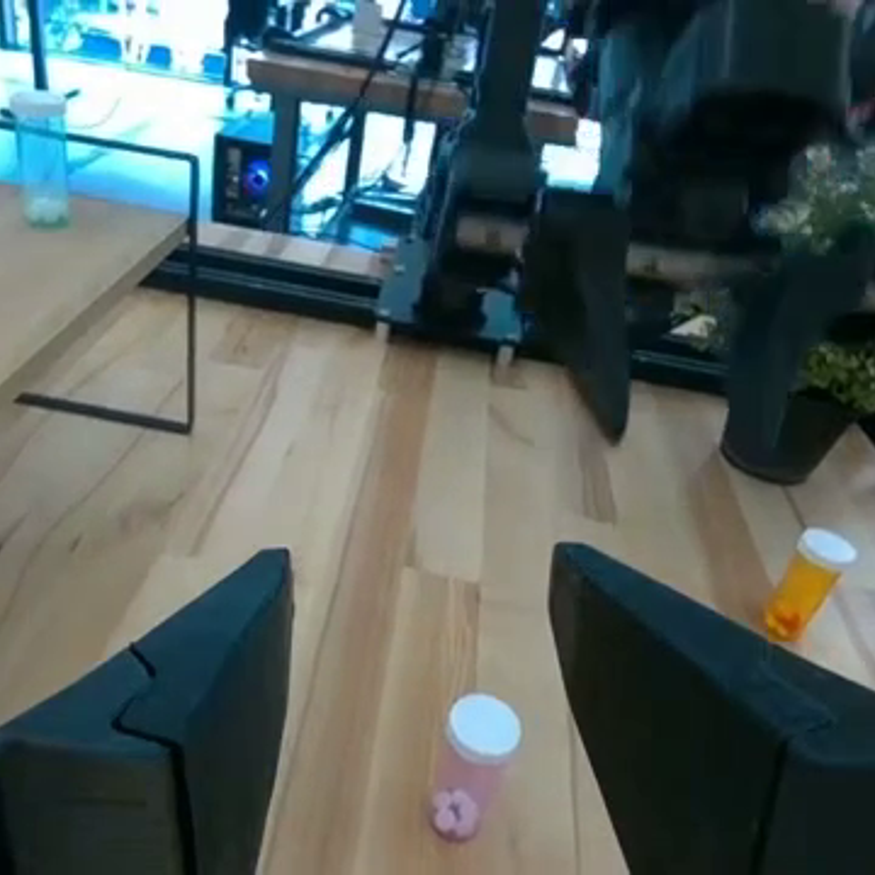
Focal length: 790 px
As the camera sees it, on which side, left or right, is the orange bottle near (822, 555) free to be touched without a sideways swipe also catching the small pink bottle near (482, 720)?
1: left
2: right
2: right
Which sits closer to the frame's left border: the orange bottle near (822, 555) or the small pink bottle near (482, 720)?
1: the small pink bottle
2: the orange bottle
1: the small pink bottle
